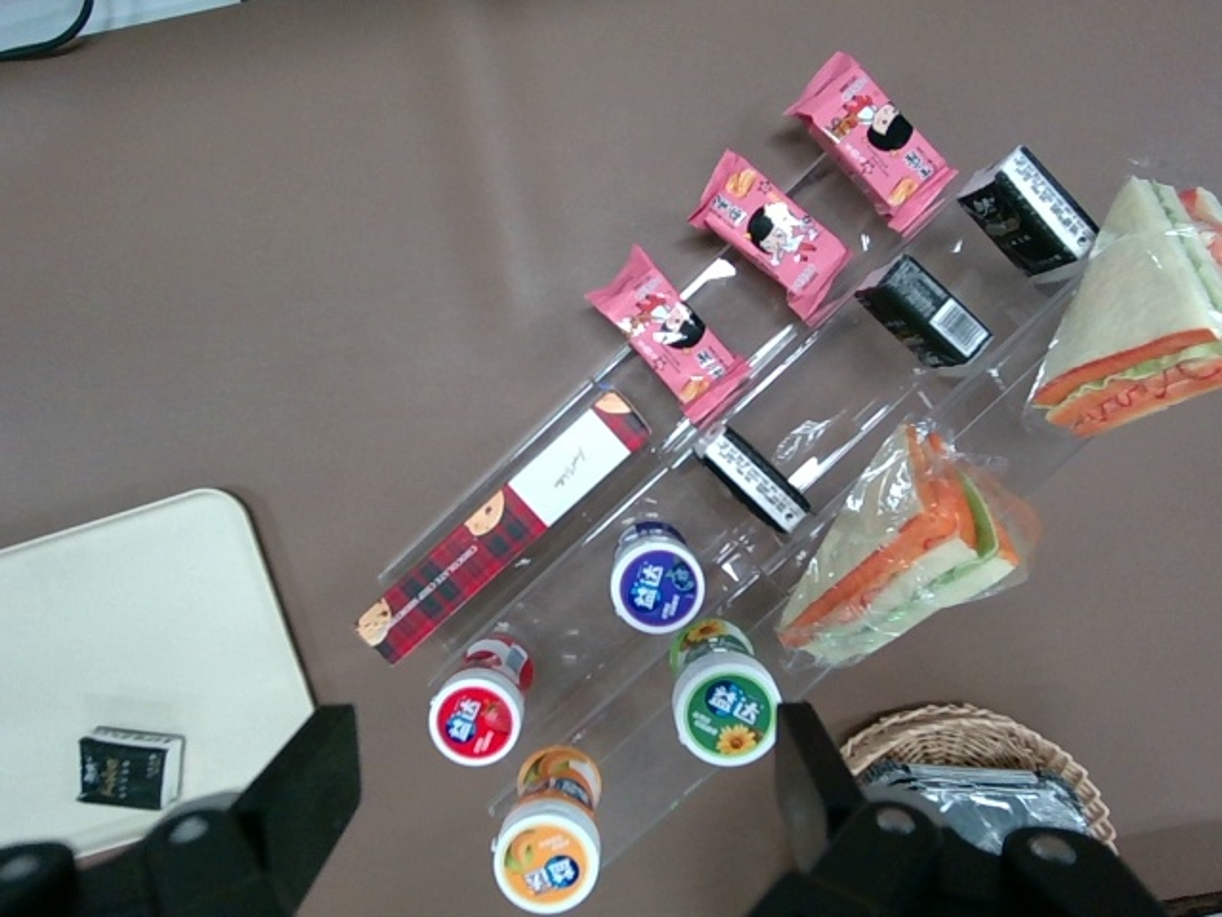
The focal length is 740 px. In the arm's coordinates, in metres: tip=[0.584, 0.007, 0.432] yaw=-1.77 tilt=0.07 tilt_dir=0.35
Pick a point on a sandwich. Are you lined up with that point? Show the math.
Sandwich: pixel (913, 545)
Going straight down, the gripper lands at: (630, 489)
Offset right in the image ~ 0.144 m
Offset up in the image ~ -0.005 m
Image right, in the arm's axes = (cos(yaw), sin(yaw)) = (cos(-1.77), sin(-1.77)) = (-0.198, -0.980)
Image up, in the arm's axes = (-sin(yaw), cos(yaw)) = (0.980, -0.198)
Move = offset right * image right + offset up * image up = 0.144 * (-0.198, -0.980) + (-0.005) * (0.980, -0.198) = (-0.033, -0.140) m
Target = tip + move = (0.584, 0.007) + (-0.033, -0.140) = (0.551, -0.133) m
Length of the move = sqrt((-0.033)**2 + (-0.140)**2) = 0.144 m
Lined up (within 0.02 m)? 0.144 >= 0.02, so no
